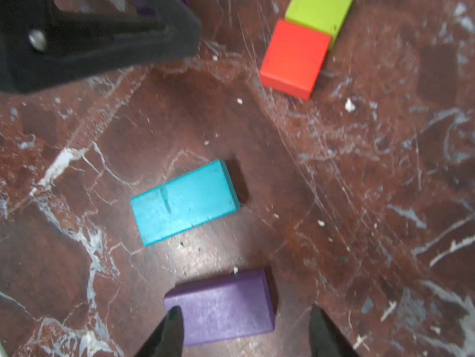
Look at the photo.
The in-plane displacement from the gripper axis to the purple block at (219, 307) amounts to 1.5 centimeters left and 3.0 centimeters down.
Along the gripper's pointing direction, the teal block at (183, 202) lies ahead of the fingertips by 5.4 centimeters.
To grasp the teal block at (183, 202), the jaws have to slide left.
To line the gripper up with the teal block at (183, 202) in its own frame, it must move 1.7 centimeters up.
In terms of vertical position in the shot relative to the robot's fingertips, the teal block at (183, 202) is further up.
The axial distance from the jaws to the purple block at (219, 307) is 2.6 centimeters.
